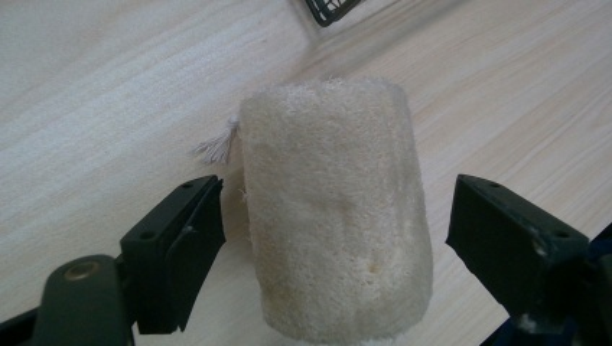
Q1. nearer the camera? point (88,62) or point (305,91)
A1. point (305,91)

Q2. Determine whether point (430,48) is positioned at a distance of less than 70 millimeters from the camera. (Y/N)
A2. N

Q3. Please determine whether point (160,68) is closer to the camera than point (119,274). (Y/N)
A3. N

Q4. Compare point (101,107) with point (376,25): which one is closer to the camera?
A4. point (101,107)

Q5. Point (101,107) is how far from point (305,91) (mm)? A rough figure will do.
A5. 84

